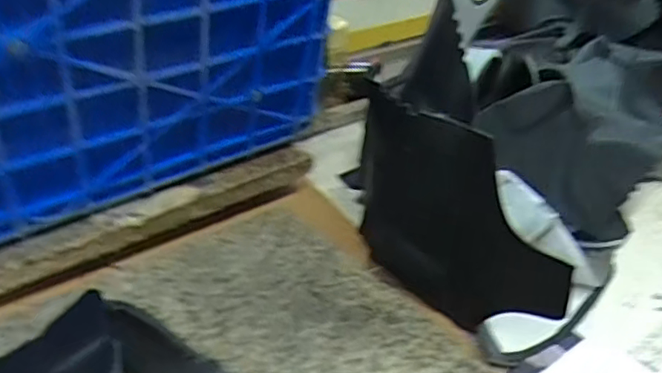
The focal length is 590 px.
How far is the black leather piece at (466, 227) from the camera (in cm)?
50.7
